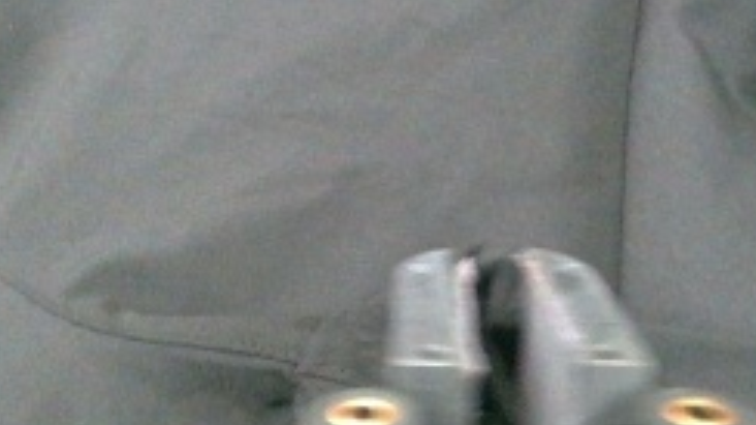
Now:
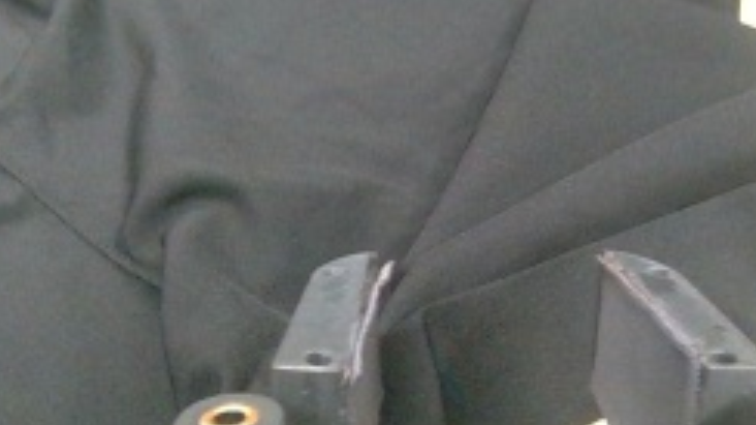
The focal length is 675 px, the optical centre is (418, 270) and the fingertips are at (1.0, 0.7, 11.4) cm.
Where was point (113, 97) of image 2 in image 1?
[41, 130]
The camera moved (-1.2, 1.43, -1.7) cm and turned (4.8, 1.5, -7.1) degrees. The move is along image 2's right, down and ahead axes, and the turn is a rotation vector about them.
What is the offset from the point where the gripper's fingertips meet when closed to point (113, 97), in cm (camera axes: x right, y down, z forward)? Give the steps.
Same point in image 1: (41, 130)
Lens distortion: small
Corrected for the turn = (41, 130) rotated by (-4.8, -1.5, 7.1) degrees = (41, 140)
Parallax in x = 41 - 113 = -72 px
Pixels from centre = 41 - 418 = -377 px
Depth = (focal length * move right - pixels from centre * move ahead) / parallax = (675 * (-1.2) - (-377) * (-1.7)) / (-72) = (-810 - 640.9) / (-72) = -1450.9 / (-72) = 20.2 cm
Right of the camera = (x - centre x) * depth / focal length = (113 - 418) * 20.2 / 675 = -9.1 cm
Down from the camera = (y - centre y) * depth / focal length = (97 - 270) * 20.2 / 675 = -5.2 cm
From the fingertips = (right, down, depth) - fingertips = (-9.1, -5.2, 20.2) - (1.0, 0.7, 11.4) = (-10.1, -5.9, 8.8) cm
Between the fingers? no
